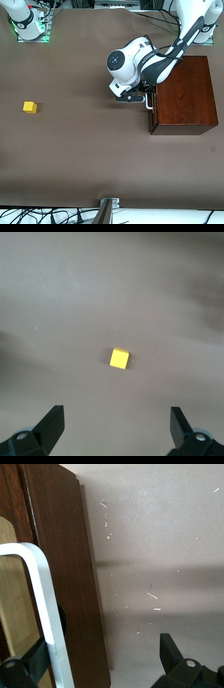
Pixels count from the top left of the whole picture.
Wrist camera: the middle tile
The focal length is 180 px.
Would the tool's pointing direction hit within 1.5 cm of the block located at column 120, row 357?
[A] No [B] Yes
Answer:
A
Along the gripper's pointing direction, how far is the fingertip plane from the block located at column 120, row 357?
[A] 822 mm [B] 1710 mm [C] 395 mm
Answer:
C
